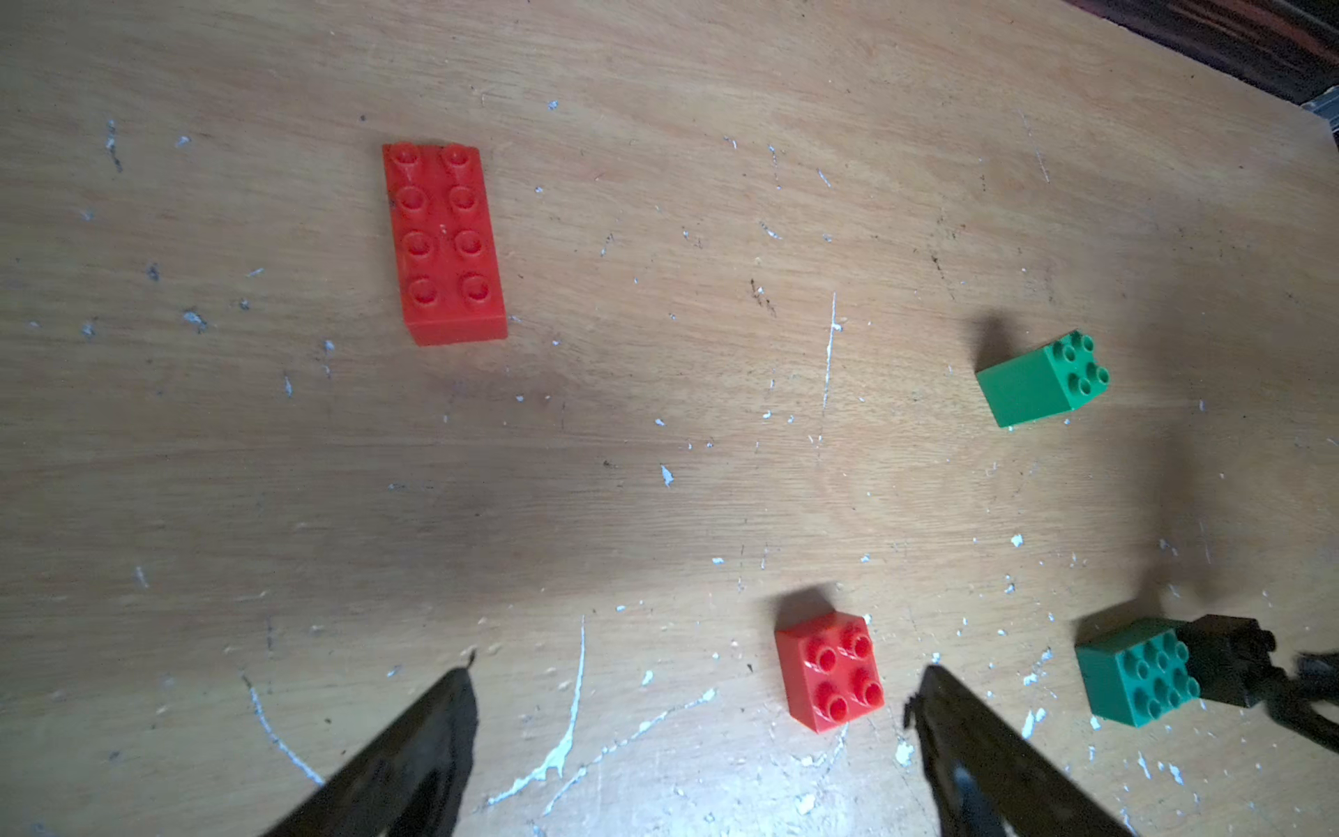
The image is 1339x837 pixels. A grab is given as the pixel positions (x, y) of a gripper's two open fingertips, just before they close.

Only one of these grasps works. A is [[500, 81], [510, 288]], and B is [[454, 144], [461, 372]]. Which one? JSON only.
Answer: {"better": "B", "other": "finger_hits_object"}

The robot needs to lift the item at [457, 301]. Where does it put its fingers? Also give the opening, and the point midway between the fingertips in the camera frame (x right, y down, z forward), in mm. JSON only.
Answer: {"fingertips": [[368, 257], [524, 250]], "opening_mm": 54, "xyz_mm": [-89, -61, 178]}

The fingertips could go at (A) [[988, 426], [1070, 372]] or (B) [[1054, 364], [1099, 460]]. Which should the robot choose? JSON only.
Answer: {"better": "A", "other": "slips"}

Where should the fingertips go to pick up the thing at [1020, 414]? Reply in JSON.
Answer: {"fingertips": [[1000, 333], [1046, 439]]}

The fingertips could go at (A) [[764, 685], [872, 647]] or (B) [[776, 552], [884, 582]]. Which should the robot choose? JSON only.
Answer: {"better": "A", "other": "misses"}

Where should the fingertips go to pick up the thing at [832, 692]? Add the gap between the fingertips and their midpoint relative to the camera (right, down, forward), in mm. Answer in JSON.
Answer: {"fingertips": [[814, 578], [828, 755]], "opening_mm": 63, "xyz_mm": [56, 92, 193]}

